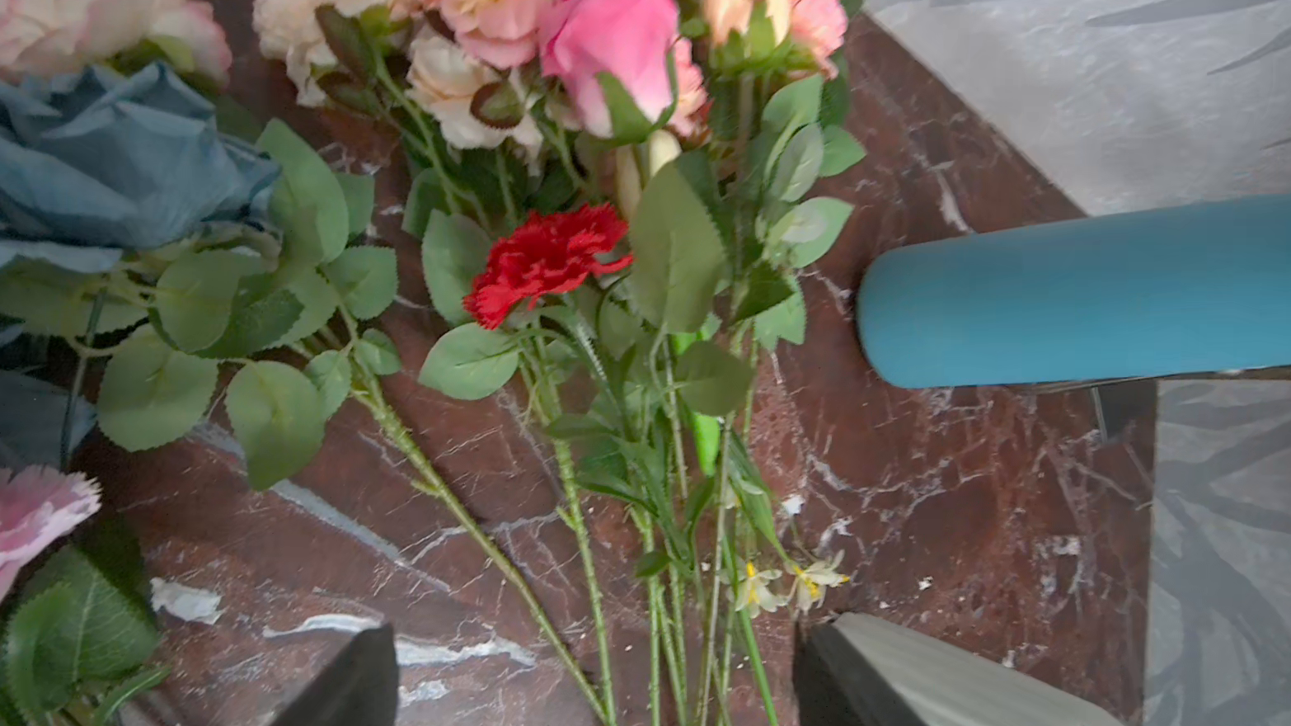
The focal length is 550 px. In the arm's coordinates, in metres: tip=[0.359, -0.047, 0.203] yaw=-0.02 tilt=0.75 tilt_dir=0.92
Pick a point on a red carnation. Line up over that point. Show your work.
Red carnation: pixel (544, 259)
Spot straight below the gripper: (404, 498)
Offset right in the image: about 0.034 m
Offset up in the image: about 0.093 m
Image right, in the arm's axes = (cos(yaw), sin(yaw)) = (cos(-0.02), sin(-0.02)) = (1.000, -0.020)
Image up, in the arm's axes = (-sin(yaw), cos(yaw)) = (0.020, 1.000)
Move = offset right * image right + offset up * image up = 0.034 * (1.000, -0.020) + 0.093 * (0.020, 1.000) = (0.036, 0.092) m
Target = tip + move = (0.359, -0.047) + (0.036, 0.092) = (0.395, 0.045) m
Distance to move = sqrt(0.036^2 + 0.092^2) = 0.099 m
Lined up before the move (within 0.02 m)? 0.099 >= 0.02, so no
